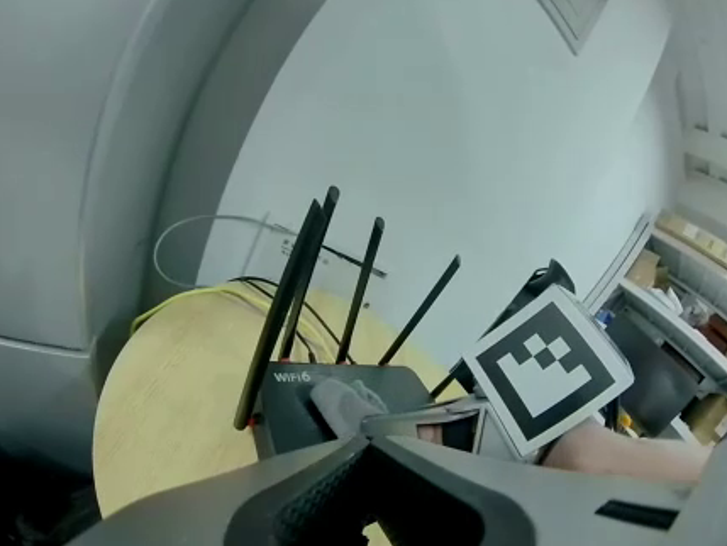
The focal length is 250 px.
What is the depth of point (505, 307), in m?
0.872
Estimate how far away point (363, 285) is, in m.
0.276
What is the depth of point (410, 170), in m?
0.508
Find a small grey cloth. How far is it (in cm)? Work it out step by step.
Position in the image: (344, 406)
Opposite edges: (323, 418), (366, 388)
Apparent size = sqrt((366 - 323)**2 + (418 - 388)**2) = 52 px
Real size ~ 5.0 cm
Distance from the camera = focal length * real size / apparent size = 250 * 5.0 / 52 = 24.0 cm
